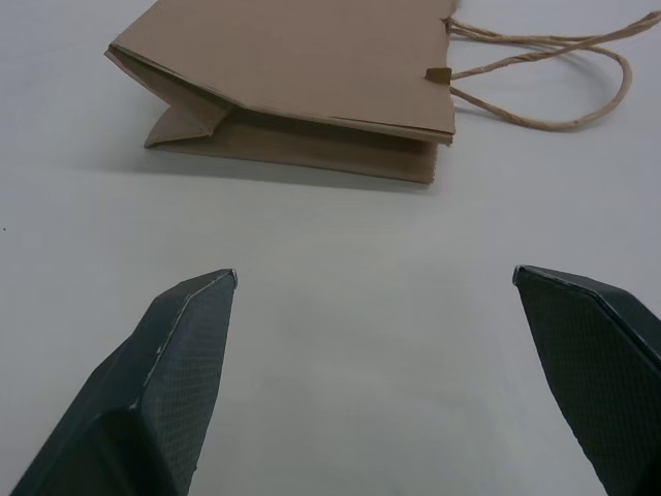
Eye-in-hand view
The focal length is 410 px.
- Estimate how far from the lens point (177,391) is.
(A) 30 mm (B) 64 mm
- (B) 64 mm
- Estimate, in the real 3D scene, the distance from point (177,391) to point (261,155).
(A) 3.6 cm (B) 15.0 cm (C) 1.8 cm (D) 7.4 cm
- (B) 15.0 cm
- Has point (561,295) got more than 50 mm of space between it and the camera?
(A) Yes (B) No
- (A) Yes
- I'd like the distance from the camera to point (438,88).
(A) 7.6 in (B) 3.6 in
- (A) 7.6 in
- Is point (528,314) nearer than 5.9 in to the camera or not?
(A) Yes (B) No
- (A) Yes
